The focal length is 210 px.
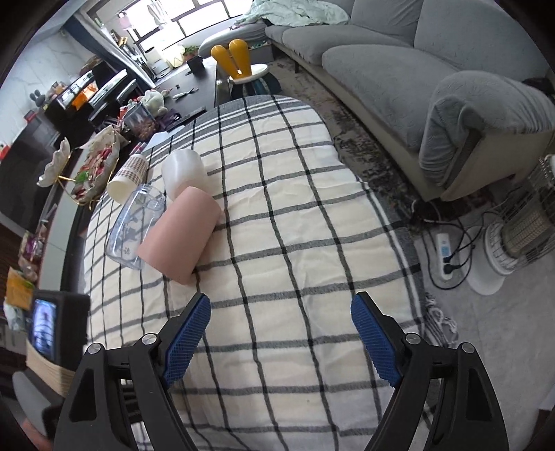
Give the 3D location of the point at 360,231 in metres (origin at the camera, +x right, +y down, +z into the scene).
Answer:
(0.088, -0.008, 0.225)

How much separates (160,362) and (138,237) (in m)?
0.251

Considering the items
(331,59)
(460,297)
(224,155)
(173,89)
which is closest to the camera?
(224,155)

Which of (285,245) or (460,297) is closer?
(285,245)

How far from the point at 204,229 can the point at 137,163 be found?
0.860 feet

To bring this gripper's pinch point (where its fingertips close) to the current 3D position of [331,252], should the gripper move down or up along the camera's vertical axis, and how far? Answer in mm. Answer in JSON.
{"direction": "up", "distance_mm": 22}

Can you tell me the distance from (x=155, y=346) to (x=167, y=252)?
0.514 feet

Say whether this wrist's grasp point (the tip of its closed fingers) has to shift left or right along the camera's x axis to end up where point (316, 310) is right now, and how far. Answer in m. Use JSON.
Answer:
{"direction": "right", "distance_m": 0.035}

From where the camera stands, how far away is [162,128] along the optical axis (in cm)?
62.3

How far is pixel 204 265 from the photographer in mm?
254

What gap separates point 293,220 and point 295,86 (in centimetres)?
144.4

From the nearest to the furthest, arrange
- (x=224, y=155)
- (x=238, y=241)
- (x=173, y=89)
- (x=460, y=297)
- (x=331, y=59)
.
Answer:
1. (x=238, y=241)
2. (x=224, y=155)
3. (x=460, y=297)
4. (x=331, y=59)
5. (x=173, y=89)

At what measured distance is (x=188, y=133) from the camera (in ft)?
1.289

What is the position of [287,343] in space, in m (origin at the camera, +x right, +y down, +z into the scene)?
(0.006, 0.105, 0.196)

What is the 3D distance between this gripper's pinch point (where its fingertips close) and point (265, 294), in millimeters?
98

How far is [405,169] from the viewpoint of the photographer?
58.7 cm

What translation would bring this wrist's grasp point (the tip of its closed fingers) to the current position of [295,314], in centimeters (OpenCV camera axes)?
(1.3, 4.0, 7.8)

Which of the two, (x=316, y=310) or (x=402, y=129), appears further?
(x=402, y=129)

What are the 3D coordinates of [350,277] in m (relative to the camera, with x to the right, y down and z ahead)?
(0.071, 0.040, 0.208)

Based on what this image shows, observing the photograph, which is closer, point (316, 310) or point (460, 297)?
point (316, 310)

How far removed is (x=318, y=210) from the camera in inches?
9.72

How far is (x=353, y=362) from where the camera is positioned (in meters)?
0.173

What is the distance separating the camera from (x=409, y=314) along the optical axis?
176 millimetres

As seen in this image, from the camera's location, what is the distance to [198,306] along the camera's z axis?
0.323ft

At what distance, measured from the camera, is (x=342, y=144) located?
89.8cm

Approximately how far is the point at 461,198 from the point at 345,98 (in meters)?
0.668

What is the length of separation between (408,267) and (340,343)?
10.5 centimetres
